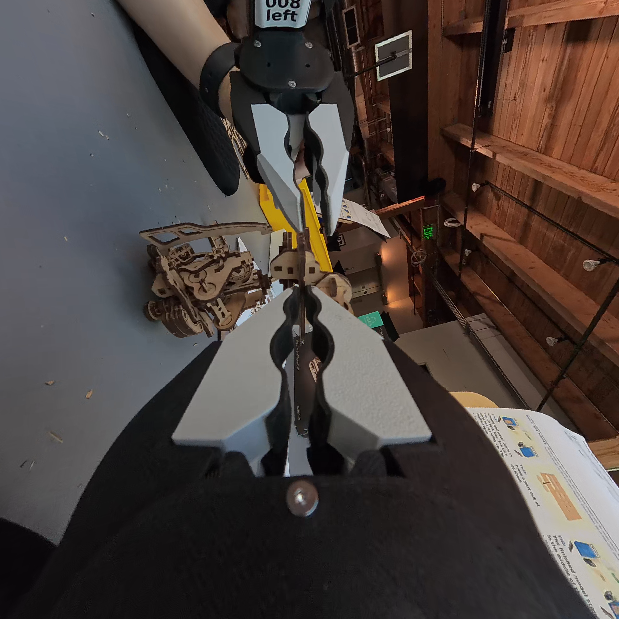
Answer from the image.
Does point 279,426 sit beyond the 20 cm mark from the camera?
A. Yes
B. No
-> B
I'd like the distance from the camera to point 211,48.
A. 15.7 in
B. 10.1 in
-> B
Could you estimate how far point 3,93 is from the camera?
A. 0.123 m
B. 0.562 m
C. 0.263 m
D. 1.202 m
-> A
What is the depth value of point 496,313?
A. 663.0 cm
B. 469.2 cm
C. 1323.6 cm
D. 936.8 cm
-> B
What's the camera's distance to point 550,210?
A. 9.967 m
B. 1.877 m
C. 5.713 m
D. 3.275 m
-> D
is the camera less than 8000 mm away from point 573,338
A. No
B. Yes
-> B
